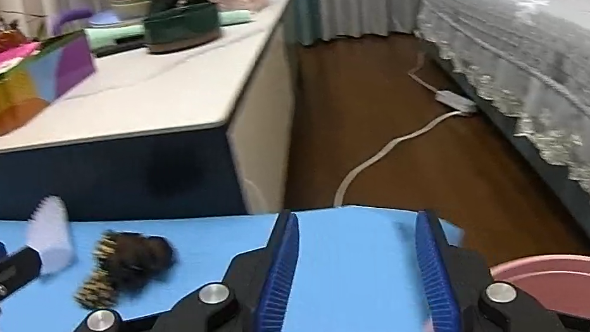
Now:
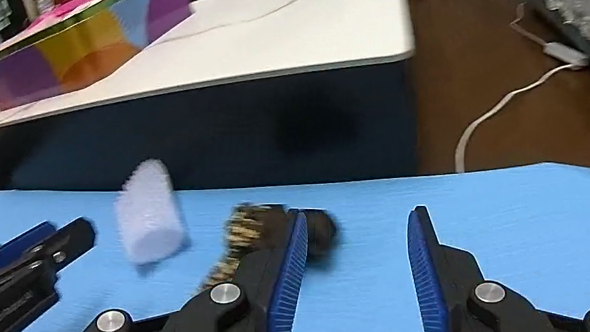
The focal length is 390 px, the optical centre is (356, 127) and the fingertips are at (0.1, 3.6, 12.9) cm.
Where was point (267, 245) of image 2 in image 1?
[118, 259]
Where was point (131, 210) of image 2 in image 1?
[37, 234]
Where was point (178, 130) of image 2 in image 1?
[72, 174]
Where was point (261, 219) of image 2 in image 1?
[117, 241]
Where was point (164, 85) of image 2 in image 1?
[64, 137]
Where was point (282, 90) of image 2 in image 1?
[152, 146]
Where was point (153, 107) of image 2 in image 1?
[55, 155]
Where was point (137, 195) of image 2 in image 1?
[42, 223]
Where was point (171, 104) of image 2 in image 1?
[68, 153]
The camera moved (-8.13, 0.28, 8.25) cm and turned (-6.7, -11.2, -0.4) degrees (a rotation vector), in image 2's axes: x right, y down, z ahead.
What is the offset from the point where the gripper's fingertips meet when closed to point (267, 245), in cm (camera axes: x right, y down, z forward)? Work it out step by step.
In image 1: (118, 259)
Lens distortion: too large to triangulate
Depth ≈ 20.9 cm
Right of the camera ≈ -5.0 cm
Down from the camera ≈ 6.7 cm
Offset = (right, down, depth) − fingertips = (-5.0, 6.7, 20.9) − (0.1, 3.6, 12.9) = (-5.1, 3.1, 8.0) cm
Is that point where the fingertips would close? no
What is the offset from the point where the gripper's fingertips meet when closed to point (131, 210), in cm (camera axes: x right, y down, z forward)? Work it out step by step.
In image 1: (37, 234)
Lens distortion: too large to triangulate
Depth ≈ 26.2 cm
Right of the camera ≈ -17.4 cm
Down from the camera ≈ 6.4 cm
Offset = (right, down, depth) − fingertips = (-17.4, 6.4, 26.2) − (0.1, 3.6, 12.9) = (-17.5, 2.8, 13.3) cm
Is that point where the fingertips would close? no
